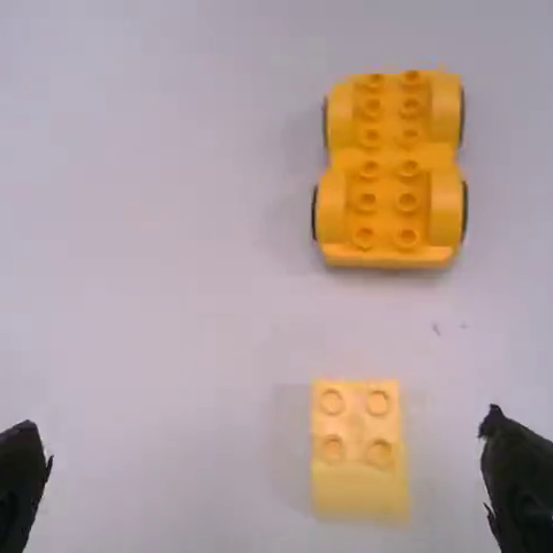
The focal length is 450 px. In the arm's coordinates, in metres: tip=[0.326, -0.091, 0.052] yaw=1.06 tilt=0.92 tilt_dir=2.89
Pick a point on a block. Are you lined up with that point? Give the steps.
Block: pixel (358, 451)
Where the gripper would land if lowered straight down: (330, 457)
Error right in the image ≈ 0.010 m
Error up in the image ≈ 0.002 m
Image right, in the arm's axes = (cos(yaw), sin(yaw)) = (cos(1.06), sin(1.06)) = (0.489, 0.872)
Image up, in the arm's axes = (-sin(yaw), cos(yaw)) = (-0.872, 0.489)
Move = error right × image right + error up × image up = 0.010 × (0.489, 0.872) + 0.002 × (-0.872, 0.489) = (0.003, 0.010) m
New position = tip + move = (0.326, -0.091) + (0.003, 0.010) = (0.329, -0.081) m
Length of the move = √(0.003² + 0.010²) = 0.010 m
Lined up (within 0.02 m)? 0.010 < 0.02, so yes
